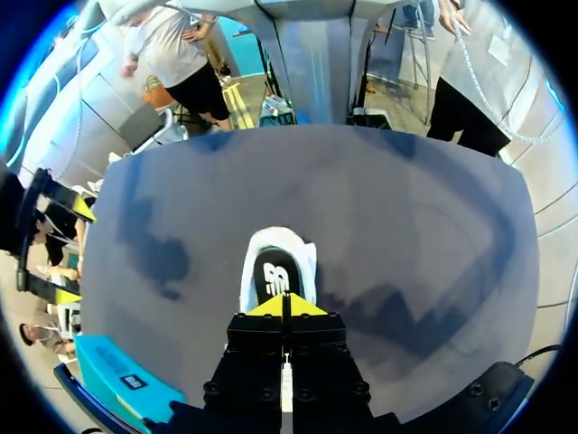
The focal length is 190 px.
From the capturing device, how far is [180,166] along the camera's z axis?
42.4 centimetres

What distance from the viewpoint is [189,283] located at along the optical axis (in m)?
0.321

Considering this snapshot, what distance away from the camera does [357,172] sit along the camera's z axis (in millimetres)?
336

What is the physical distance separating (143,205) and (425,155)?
0.712 m

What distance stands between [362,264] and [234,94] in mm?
2214

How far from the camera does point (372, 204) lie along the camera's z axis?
31.1 cm

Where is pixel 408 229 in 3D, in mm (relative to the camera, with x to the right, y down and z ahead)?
(211, 14, 286)

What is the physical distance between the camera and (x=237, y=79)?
190.0cm

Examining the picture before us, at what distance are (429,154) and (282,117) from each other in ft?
2.907

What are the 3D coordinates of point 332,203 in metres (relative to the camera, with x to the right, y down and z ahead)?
(0.078, -0.030, 0.325)

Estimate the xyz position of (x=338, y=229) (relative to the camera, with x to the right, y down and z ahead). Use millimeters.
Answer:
(84, 13, 309)

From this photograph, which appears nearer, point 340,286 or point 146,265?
point 340,286

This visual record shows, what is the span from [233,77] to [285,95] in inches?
77.83

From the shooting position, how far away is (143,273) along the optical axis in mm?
347

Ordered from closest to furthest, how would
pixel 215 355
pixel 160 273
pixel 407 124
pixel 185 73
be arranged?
pixel 215 355
pixel 160 273
pixel 185 73
pixel 407 124

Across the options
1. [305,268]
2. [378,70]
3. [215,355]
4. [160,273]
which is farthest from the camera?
[378,70]

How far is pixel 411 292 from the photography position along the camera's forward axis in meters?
0.252

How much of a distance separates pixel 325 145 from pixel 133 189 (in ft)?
1.863

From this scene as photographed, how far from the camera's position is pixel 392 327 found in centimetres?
24.0

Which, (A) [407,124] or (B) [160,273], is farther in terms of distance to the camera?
(A) [407,124]

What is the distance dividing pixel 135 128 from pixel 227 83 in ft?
4.906

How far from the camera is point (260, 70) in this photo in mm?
1802

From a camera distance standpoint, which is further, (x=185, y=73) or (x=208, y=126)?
(x=208, y=126)
